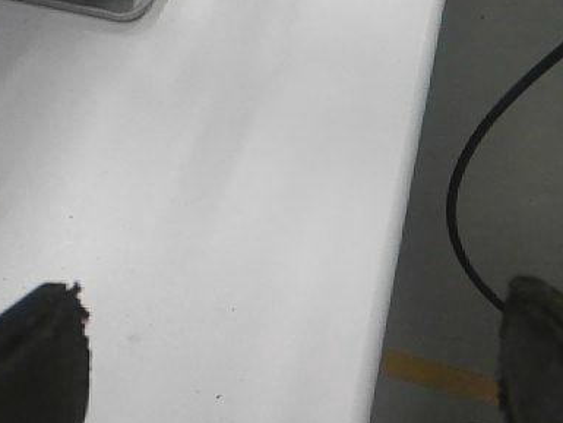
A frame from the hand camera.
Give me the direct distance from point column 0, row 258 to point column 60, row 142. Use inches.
They're about 3.0 inches apart.
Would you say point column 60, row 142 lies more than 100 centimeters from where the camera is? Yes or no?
No
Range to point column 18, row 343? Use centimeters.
It's about 9.1 centimeters away.
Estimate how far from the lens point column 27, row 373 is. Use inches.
It's about 3.6 inches away.
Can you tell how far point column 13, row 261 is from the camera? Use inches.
About 14.2 inches from the camera.
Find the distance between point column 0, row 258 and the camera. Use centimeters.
Close to 36.2 centimeters.
